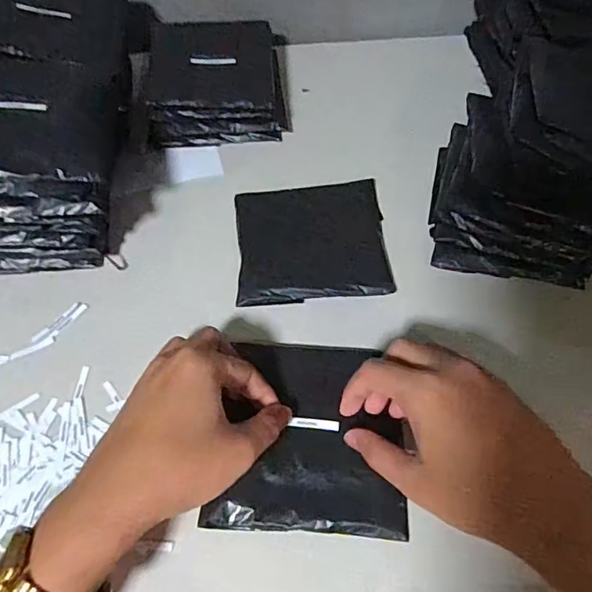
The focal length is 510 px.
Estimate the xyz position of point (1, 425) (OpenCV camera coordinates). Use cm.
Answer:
(-21.3, 9.4, 38.1)

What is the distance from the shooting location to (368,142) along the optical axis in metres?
0.642

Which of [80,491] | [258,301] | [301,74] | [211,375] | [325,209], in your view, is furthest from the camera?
[301,74]

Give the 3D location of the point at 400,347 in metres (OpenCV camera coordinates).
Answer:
(0.069, 0.034, 0.340)

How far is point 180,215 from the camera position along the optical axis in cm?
49.0

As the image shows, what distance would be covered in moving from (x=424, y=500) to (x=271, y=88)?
1.407 ft

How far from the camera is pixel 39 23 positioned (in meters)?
0.466

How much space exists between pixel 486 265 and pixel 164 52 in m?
0.375

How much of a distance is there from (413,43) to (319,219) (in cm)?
30.6

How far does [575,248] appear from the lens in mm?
399

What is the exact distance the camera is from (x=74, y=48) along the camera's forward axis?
0.480 meters

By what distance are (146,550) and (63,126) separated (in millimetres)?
359

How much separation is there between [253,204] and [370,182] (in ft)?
0.382

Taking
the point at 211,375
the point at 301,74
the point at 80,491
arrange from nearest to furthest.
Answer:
the point at 80,491 → the point at 211,375 → the point at 301,74

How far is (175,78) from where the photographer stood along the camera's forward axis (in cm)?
52.0

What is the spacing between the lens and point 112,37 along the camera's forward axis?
0.505m

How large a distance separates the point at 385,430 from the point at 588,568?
137mm

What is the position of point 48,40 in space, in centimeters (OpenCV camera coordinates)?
(-22.6, -23.3, 46.8)

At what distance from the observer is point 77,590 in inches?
9.87

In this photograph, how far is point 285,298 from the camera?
425 millimetres

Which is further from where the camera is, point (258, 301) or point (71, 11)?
point (71, 11)

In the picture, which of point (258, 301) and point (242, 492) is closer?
point (242, 492)

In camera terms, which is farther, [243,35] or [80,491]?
[243,35]
